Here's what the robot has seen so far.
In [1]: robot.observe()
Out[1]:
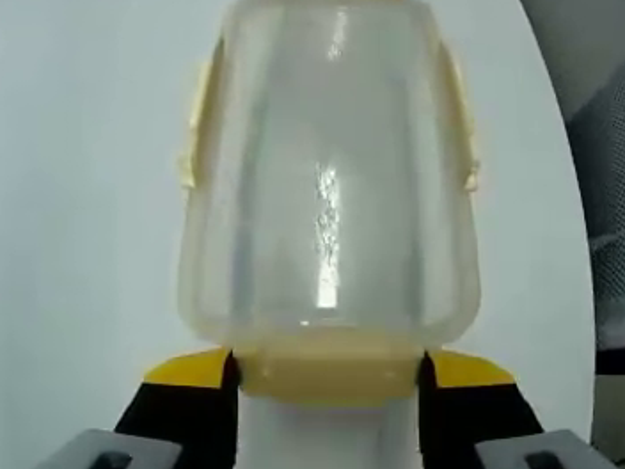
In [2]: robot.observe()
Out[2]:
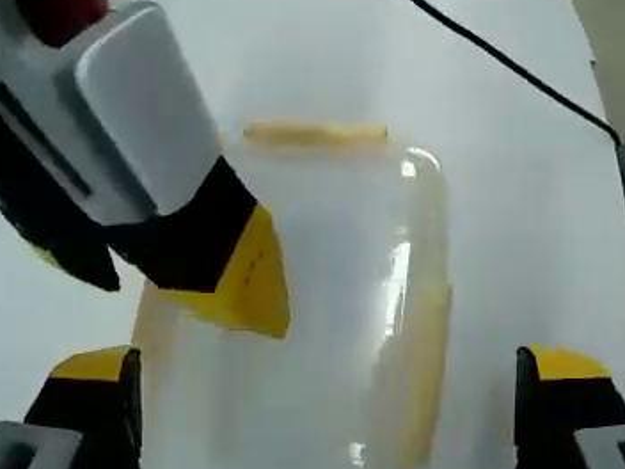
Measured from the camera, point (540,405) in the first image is 20 cm away.
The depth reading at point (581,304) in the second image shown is 16 cm.
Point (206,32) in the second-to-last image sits 28 cm from the camera.
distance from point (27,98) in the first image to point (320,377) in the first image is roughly 36 cm
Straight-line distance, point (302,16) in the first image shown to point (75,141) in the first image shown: 21 cm.
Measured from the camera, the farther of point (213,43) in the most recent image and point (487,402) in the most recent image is point (213,43) in the most recent image.
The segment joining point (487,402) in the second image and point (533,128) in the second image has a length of 17 cm.
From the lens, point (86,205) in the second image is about 6 cm away.
